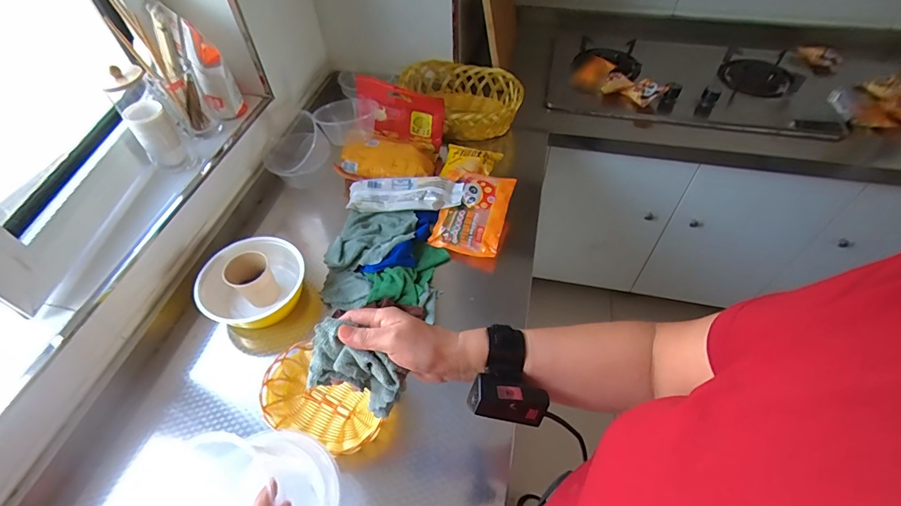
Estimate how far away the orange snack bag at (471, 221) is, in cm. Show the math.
Edge pixels: (482, 174), (461, 254)
Actual size: about 15.9 cm
Size in the image = sqrt((482 - 461)^2 + (254 - 174)^2) = 83 px
Focal length: about 420 px
Depth = focal length * actual size / size in the image = 420 * 15.9 / 83 = 80.5 cm
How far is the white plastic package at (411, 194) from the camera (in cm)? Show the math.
Edge pixels: (348, 196), (463, 193)
Actual size: about 22.9 cm
Size in the image = sqrt((463 - 348)^2 + (196 - 193)^2) = 115 px
Depth = focal length * actual size / size in the image = 420 * 22.9 / 115 = 83.6 cm
